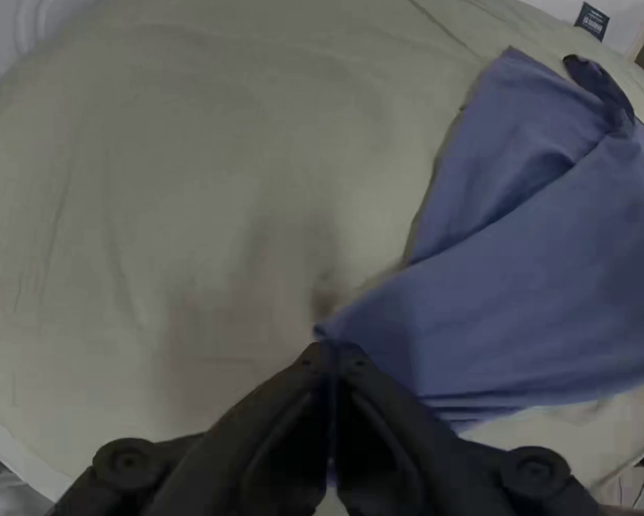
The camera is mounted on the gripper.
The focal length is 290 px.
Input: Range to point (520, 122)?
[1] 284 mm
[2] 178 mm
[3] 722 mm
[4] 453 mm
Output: 2
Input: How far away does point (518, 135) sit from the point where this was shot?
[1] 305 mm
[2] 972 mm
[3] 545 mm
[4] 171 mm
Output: 4
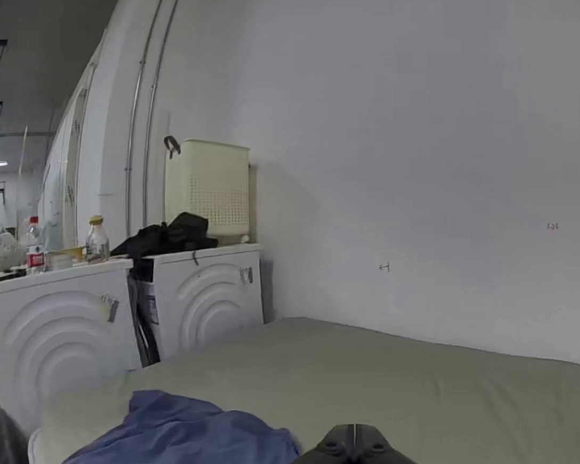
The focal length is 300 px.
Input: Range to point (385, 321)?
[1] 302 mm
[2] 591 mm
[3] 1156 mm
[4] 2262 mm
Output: 3
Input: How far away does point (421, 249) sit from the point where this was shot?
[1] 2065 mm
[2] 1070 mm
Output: 2
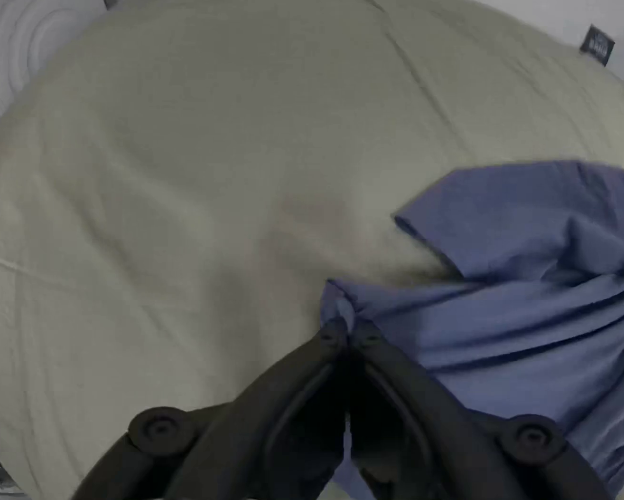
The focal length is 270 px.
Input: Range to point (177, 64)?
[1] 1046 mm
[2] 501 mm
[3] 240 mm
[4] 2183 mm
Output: 3
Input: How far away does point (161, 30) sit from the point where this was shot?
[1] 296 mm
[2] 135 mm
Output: 1
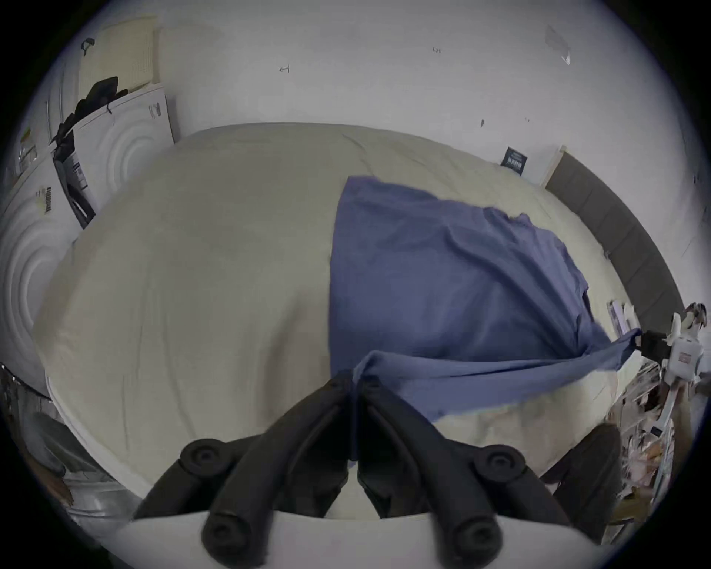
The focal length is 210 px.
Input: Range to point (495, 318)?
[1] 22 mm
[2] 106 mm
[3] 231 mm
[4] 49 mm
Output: 3
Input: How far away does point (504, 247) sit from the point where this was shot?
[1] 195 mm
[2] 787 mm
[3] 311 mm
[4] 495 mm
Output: 3
